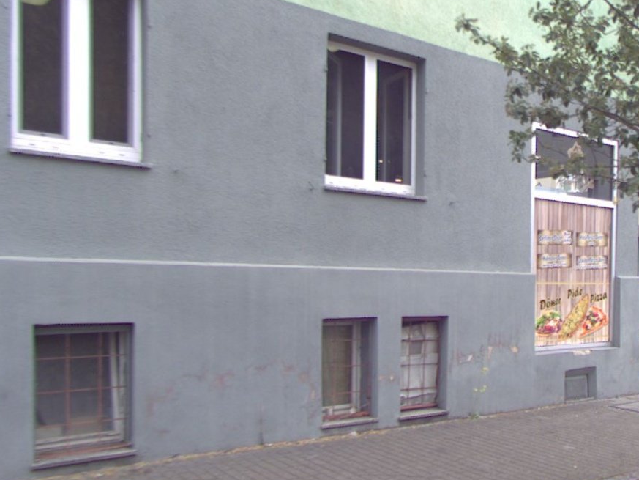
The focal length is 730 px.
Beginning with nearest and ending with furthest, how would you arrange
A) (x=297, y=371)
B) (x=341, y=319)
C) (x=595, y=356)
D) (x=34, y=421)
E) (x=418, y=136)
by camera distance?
(x=34, y=421) < (x=297, y=371) < (x=341, y=319) < (x=418, y=136) < (x=595, y=356)

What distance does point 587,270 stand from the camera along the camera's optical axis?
928 cm

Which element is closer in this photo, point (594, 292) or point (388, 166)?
point (388, 166)

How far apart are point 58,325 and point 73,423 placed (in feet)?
2.67

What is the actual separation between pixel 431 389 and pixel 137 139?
12.6 feet

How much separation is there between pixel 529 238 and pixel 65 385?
5328 mm

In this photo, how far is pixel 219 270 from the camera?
21.0ft

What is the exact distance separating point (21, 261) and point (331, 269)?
8.66ft

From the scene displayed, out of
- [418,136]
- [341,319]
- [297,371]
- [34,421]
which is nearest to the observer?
[34,421]

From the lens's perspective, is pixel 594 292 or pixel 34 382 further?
pixel 594 292

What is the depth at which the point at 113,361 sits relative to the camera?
20.7 feet

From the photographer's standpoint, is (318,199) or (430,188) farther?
(430,188)

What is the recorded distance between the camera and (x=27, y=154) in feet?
19.0

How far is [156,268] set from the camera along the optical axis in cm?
615

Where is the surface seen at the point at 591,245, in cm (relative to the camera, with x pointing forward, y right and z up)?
(934, 363, -6)

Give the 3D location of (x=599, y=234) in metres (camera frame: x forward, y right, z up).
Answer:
(9.42, 3.78, 0.08)

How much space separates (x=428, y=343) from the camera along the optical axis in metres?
7.79

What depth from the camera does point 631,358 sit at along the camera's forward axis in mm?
9529

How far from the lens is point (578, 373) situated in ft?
29.6

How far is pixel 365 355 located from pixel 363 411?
0.56 metres

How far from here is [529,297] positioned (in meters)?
8.43

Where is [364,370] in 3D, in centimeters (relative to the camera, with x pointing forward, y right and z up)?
(746, 48, -130)

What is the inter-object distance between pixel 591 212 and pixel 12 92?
269 inches
